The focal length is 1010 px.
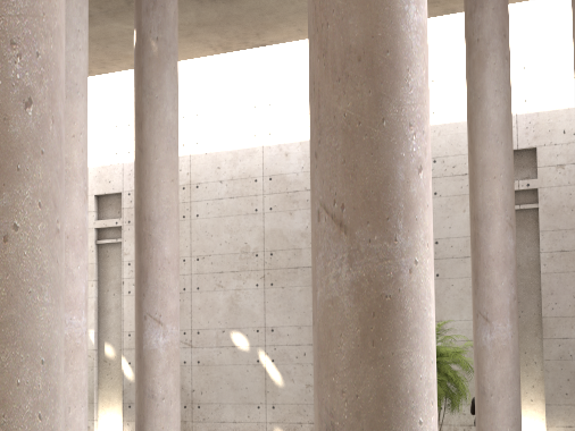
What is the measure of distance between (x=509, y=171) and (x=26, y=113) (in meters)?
14.5

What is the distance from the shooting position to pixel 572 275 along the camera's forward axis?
80.6 ft

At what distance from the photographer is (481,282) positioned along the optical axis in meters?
18.0

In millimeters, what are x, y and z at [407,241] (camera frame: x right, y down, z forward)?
(749, 164, 6368)

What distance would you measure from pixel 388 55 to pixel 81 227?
8.74 metres

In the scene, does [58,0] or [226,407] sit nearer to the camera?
[58,0]

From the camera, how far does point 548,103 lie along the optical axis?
25.4 m

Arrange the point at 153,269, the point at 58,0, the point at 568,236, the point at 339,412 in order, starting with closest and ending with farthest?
the point at 58,0 < the point at 339,412 < the point at 153,269 < the point at 568,236

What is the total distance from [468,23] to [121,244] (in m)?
14.7

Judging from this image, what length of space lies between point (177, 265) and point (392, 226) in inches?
463

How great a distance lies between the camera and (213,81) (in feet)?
96.5

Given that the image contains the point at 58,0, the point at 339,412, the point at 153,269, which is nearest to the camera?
the point at 58,0

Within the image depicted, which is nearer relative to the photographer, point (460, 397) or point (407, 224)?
point (407, 224)

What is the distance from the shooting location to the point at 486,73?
729 inches

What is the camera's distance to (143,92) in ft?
59.1

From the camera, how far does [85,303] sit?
14.3m

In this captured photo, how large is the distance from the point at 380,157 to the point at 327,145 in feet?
1.18

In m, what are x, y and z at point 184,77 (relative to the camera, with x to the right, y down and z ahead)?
(-3.05, -4.05, 30.08)

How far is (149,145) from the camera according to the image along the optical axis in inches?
702

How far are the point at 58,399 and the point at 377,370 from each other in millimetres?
2190

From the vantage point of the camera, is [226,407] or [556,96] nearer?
[556,96]

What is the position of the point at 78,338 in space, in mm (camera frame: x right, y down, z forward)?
(-2962, 1747, 14110)

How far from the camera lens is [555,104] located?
25316mm
